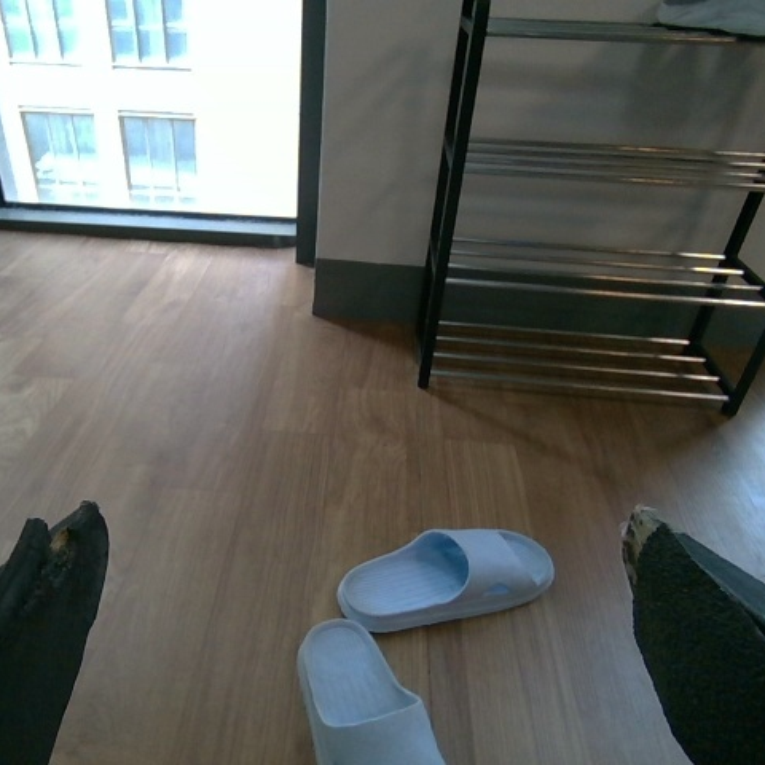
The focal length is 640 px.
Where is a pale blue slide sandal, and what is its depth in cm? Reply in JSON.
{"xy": [368, 721], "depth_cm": 51.2}
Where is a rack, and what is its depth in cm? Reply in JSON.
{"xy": [665, 370], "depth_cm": 105.6}
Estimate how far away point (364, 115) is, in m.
1.017
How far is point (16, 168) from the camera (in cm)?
165.3
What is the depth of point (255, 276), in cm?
133.4
